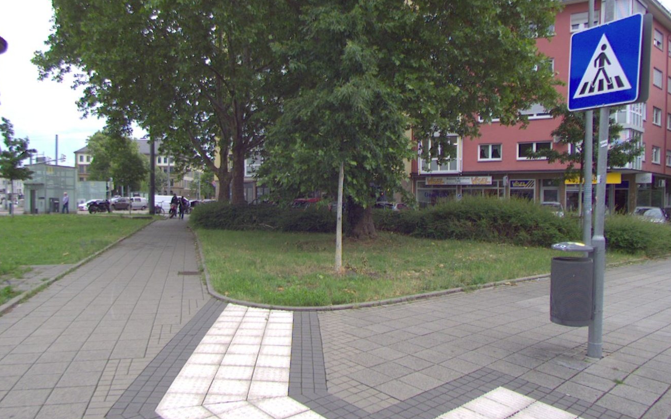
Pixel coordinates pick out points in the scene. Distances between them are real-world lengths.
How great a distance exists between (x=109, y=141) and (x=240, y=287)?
62.9ft

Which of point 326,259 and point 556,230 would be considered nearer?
point 326,259

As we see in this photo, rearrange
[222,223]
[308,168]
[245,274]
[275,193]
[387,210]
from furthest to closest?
1. [222,223]
2. [387,210]
3. [275,193]
4. [308,168]
5. [245,274]

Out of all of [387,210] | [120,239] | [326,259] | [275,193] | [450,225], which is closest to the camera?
[326,259]

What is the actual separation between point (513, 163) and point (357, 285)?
33.7 meters

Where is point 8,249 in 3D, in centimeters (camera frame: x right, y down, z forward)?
(-906, 105, 1337)

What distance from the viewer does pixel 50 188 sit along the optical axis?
4265 cm

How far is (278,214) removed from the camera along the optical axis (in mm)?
22524

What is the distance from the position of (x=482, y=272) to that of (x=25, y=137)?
96.4 ft

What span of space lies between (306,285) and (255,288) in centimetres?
76

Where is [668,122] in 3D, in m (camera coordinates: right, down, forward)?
(26.21, -6.61, 42.48)

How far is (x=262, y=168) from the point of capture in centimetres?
1597

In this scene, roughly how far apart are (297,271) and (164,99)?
10760 millimetres

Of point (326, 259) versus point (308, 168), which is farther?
point (308, 168)

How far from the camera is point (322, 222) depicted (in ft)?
68.0

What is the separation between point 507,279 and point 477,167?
3151 cm

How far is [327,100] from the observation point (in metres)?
8.72

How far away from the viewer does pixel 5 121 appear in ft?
94.6

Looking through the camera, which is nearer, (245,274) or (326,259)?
(245,274)

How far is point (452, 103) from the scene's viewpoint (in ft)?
48.9

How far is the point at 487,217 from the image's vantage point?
17.9 m

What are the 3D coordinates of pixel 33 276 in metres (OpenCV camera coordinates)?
(-5.12, 1.09, 8.22)

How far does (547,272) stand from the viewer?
10751 millimetres
